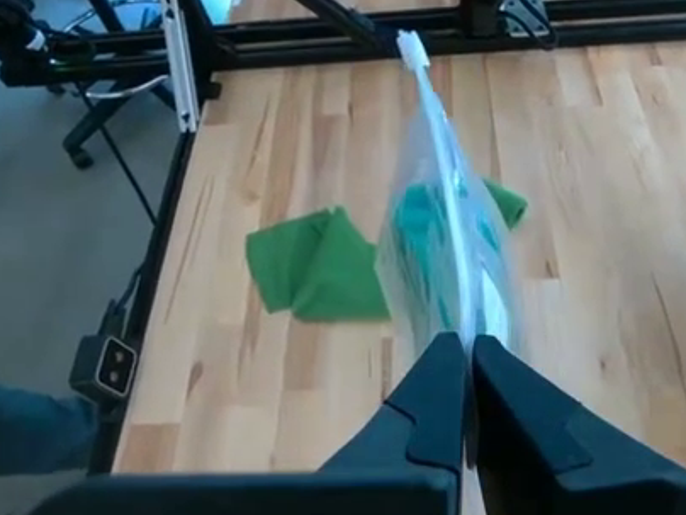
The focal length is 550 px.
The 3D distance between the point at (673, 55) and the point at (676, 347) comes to 40.5 cm.
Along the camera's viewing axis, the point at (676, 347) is 45.0 cm out.
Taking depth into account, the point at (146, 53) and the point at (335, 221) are 41.3 cm apart.
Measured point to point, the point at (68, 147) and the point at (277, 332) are 151.4 cm apart.
